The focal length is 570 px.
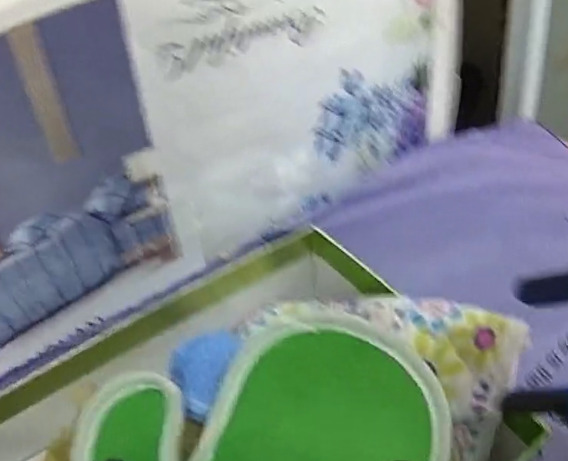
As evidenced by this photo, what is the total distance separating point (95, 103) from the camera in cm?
31.1

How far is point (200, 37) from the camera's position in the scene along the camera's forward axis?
357 millimetres

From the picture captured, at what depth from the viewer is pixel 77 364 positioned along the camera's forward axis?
32.2 centimetres

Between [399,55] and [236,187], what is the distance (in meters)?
0.19

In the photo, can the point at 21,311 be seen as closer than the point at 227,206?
Yes

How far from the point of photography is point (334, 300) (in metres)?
0.40

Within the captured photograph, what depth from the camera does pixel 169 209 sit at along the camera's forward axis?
1.304ft

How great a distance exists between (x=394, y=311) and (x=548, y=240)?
241 millimetres

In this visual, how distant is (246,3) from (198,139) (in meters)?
0.10

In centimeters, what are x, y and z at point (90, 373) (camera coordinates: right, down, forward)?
(-12.0, 8.5, 33.0)

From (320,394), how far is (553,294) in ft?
0.34

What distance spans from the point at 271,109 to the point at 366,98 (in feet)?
0.33

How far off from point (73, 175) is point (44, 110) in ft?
0.17

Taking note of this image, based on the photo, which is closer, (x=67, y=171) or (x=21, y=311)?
(x=67, y=171)

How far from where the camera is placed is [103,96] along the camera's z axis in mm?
312

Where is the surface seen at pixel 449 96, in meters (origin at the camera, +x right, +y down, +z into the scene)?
(0.172, -0.145, 0.575)

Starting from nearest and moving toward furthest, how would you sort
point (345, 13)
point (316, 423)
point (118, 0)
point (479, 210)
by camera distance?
1. point (316, 423)
2. point (118, 0)
3. point (345, 13)
4. point (479, 210)

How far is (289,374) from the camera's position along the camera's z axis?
0.763 feet

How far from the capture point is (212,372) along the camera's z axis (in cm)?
24.0

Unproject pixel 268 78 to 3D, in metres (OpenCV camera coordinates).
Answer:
(-0.010, -0.112, 0.408)

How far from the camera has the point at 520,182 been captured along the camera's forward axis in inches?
20.97

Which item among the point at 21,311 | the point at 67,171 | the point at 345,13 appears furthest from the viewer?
the point at 345,13
